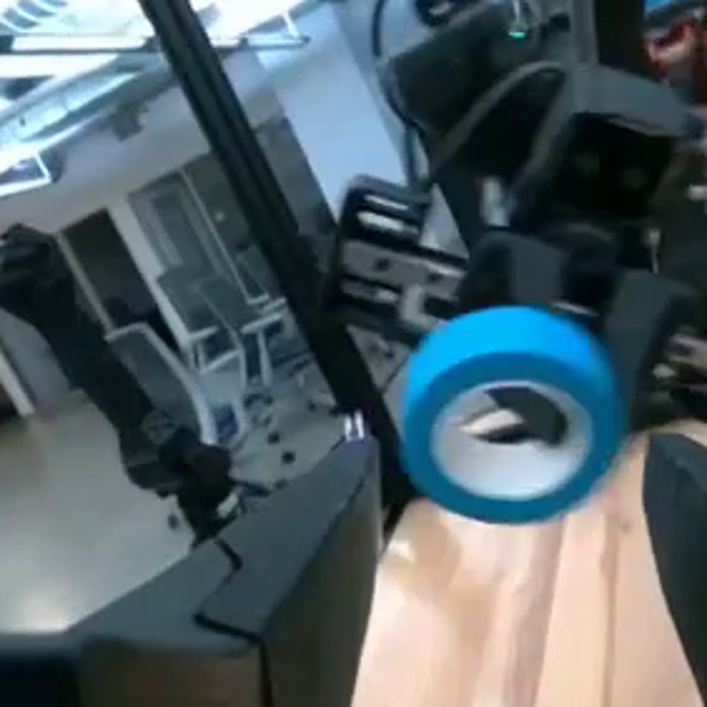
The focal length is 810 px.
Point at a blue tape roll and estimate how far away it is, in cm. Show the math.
Location: (510, 347)
Endpoints: (404, 414), (620, 414)
Apparent size = 620 - 404 = 216 px
True size ~ 6.0 cm
Depth = focal length * true size / apparent size = 810 * 6.0 / 216 = 22.5 cm
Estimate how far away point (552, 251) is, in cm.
28.0
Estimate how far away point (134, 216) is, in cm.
487.0
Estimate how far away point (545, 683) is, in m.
0.493
